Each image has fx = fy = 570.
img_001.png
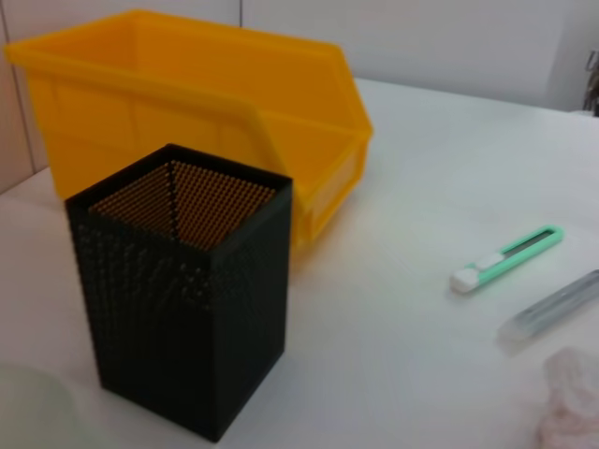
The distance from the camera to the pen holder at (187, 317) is 231 millimeters.
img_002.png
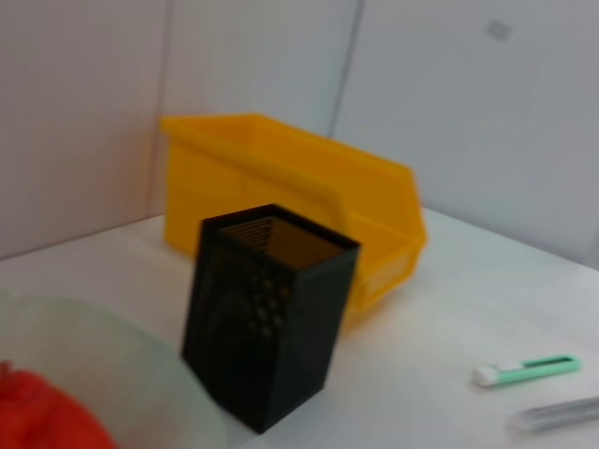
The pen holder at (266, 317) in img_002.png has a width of 96 millimeters.
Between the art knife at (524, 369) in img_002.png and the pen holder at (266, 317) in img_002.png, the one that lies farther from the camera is the art knife.
